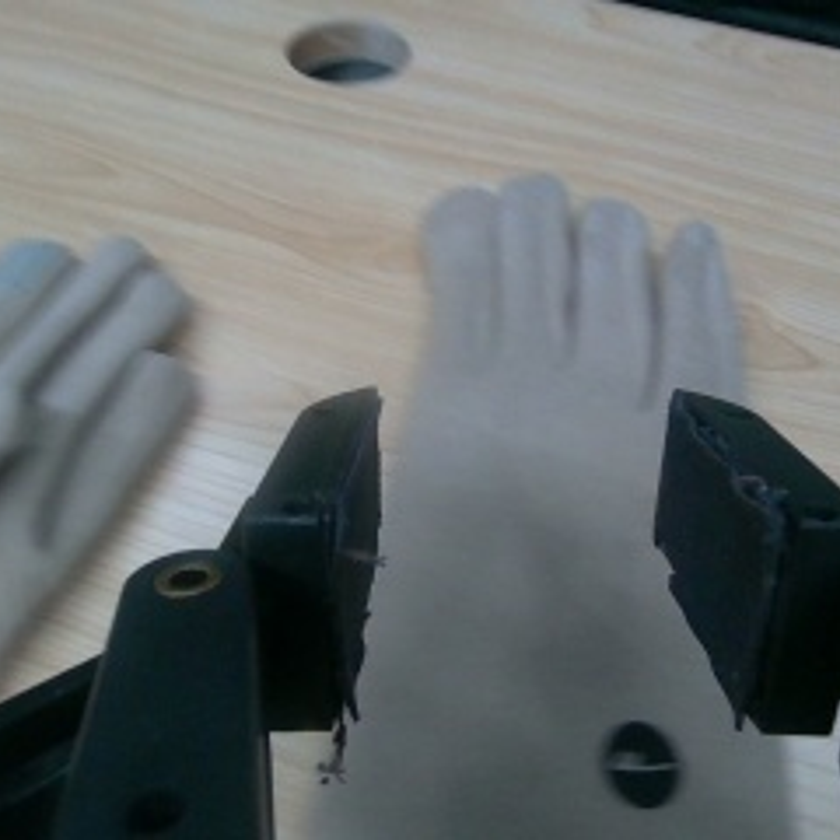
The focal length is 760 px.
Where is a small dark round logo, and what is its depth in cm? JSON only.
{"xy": [642, 761], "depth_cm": 13.9}
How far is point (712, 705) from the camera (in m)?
0.147
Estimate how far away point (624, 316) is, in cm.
20.3
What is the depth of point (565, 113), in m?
0.285
